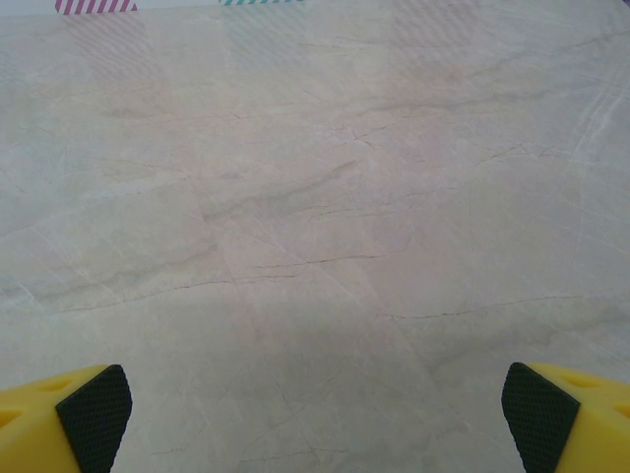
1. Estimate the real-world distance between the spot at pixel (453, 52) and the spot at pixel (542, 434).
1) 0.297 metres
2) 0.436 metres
1
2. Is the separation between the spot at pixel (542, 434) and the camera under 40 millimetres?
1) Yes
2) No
2
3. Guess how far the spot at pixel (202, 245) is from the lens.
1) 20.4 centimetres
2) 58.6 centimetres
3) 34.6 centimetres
1
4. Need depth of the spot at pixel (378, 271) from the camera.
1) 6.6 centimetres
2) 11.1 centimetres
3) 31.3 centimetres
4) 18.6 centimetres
4
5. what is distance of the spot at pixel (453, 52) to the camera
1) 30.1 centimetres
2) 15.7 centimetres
1
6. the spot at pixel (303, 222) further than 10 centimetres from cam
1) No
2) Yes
2
